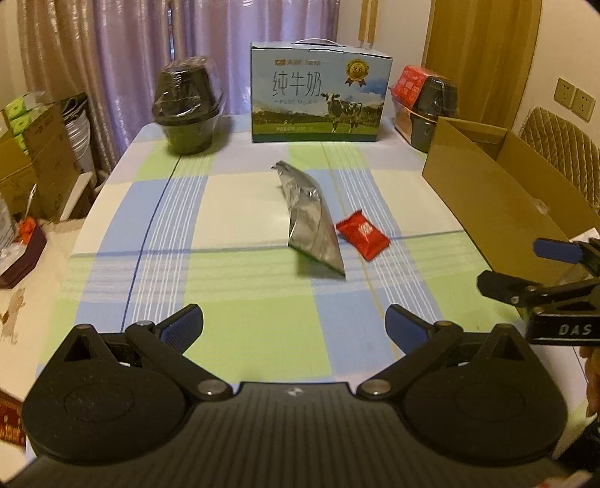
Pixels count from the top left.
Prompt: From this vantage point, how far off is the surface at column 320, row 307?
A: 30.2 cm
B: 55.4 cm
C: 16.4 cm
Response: A: 30.2 cm

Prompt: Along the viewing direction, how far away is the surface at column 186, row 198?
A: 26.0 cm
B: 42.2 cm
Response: B: 42.2 cm

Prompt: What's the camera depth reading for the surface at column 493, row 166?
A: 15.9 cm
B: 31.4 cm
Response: B: 31.4 cm

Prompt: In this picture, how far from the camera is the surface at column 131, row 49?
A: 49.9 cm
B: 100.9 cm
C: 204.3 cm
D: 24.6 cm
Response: B: 100.9 cm

